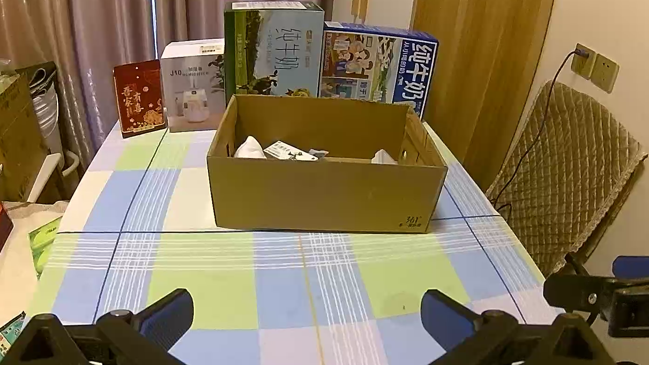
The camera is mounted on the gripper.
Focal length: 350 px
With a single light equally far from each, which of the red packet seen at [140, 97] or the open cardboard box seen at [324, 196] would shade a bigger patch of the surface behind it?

the open cardboard box

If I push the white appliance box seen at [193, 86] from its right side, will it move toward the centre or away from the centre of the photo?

away from the centre

